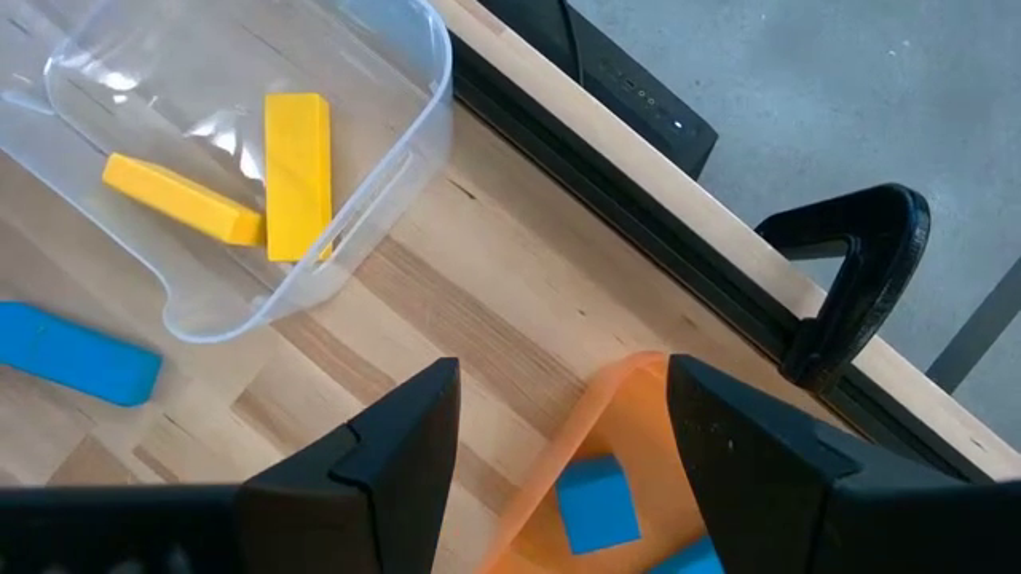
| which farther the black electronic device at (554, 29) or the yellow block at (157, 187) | the black electronic device |
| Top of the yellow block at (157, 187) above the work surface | 3.3 cm |
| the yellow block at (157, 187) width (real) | 1.7 cm |
